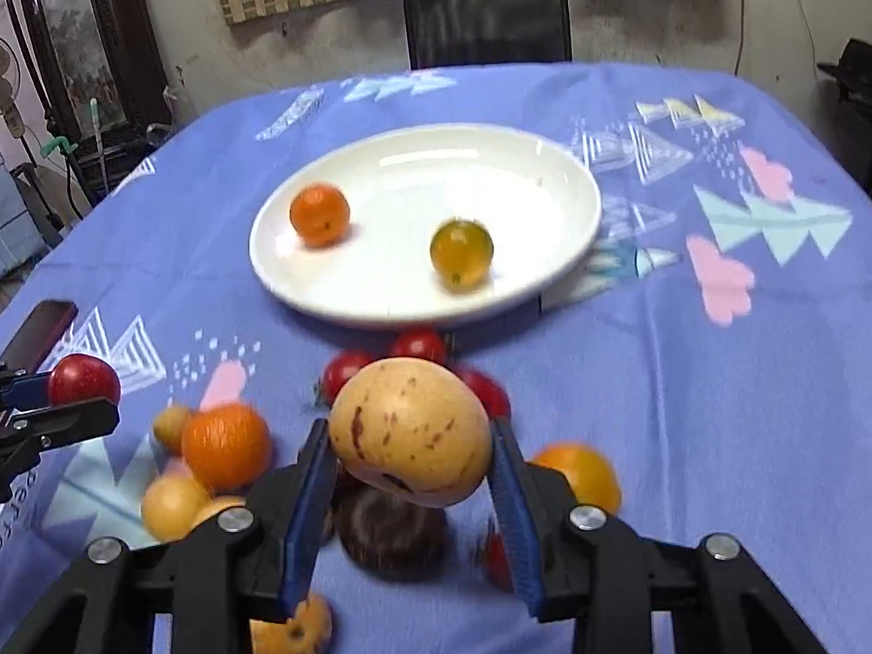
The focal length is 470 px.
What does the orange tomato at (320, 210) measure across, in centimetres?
About 4.2 centimeters, judging by the image.
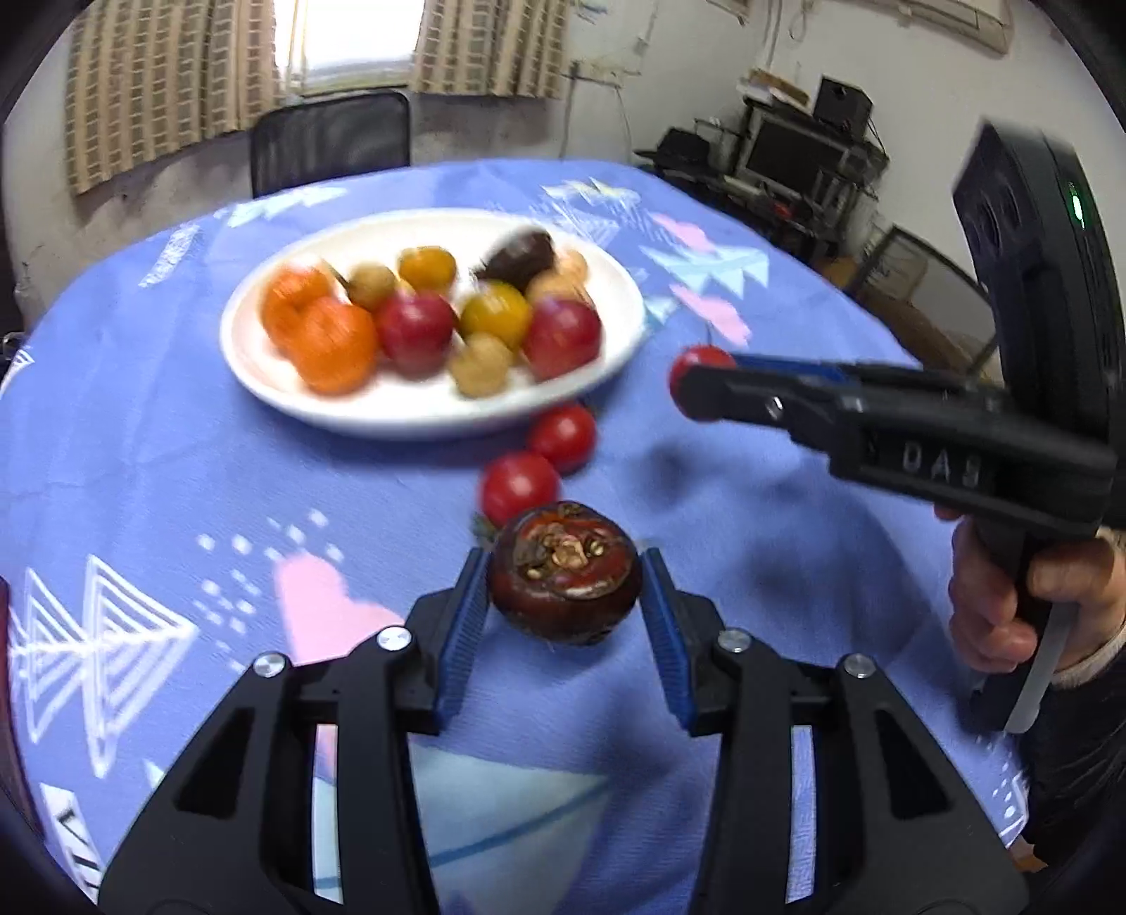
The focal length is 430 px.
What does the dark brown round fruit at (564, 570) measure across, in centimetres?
About 4.0 centimeters, judging by the image.
